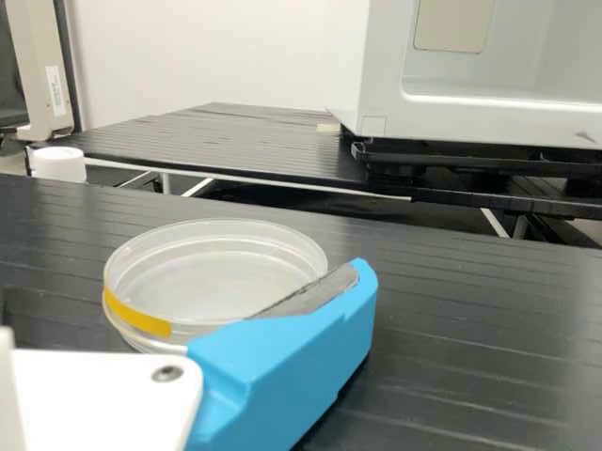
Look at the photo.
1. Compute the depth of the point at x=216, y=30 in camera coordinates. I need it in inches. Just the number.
34.3
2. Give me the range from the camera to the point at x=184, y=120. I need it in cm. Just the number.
69.3
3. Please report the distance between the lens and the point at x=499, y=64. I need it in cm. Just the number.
61.0
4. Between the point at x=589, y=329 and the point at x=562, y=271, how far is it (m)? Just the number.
0.055
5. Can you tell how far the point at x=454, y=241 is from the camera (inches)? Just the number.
10.3
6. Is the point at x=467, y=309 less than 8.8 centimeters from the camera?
No.
